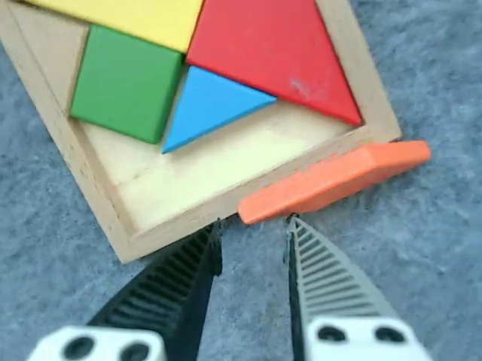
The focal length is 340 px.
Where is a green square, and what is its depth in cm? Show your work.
Location: (124, 83)
Opposite edges: (79, 69), (172, 100)
Apparent size = sqrt((172 - 79)**2 + (100 - 69)**2) = 98 px
True size ~ 3.7 cm
Depth = focal length * true size / apparent size = 340 * 3.7 / 98 = 12.8 cm
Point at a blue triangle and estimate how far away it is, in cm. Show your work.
Location: (207, 105)
Opposite edges: (191, 66), (219, 126)
Apparent size = sqrt((219 - 191)**2 + (126 - 66)**2) = 66 px
True size ~ 2.4 cm
Depth = focal length * true size / apparent size = 340 * 2.4 / 66 = 12.4 cm
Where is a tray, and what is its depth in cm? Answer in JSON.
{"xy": [94, 197], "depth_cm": 14.0}
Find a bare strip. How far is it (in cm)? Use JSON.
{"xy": [204, 169], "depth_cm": 13.9}
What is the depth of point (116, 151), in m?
0.140
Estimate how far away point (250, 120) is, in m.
0.133
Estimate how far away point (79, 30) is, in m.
0.127
